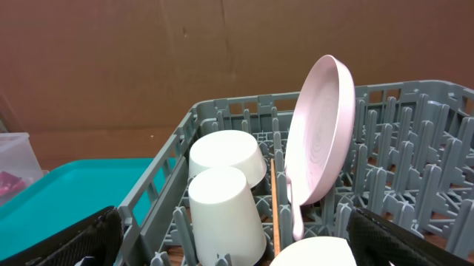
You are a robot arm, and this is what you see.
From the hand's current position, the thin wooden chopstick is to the right.
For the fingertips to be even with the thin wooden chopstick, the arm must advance 29.1cm.
